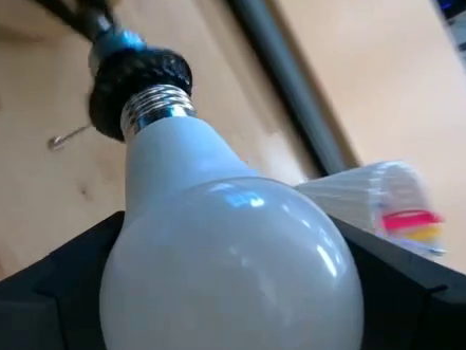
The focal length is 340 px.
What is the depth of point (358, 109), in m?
0.606
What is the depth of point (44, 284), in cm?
6.2
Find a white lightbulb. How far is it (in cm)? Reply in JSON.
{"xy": [230, 280], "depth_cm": 5.9}
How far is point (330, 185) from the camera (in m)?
0.372
